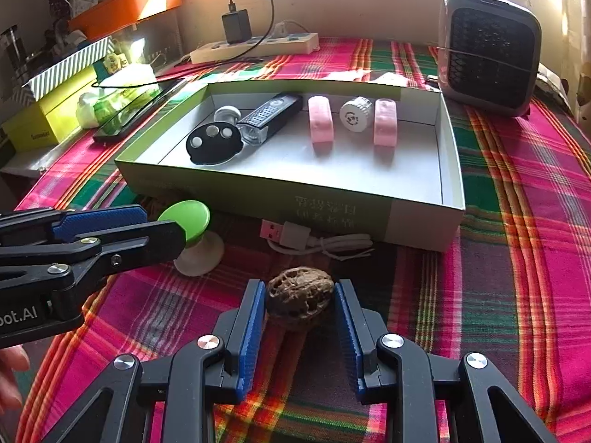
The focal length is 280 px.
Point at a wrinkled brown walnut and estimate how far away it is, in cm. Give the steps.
Position in the image: (300, 298)
Endpoints: (275, 319), (320, 270)
Size in the image = sqrt((320 - 275)**2 + (319 - 270)**2) = 67 px
Actual size ~ 2.9 cm
Depth = focal length * actual size / size in the image = 280 * 2.9 / 67 = 12.1 cm
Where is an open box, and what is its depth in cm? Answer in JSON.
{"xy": [453, 166], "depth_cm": 15.2}
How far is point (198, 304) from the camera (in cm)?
14.2
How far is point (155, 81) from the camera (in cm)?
36.6
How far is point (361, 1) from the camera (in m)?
0.437
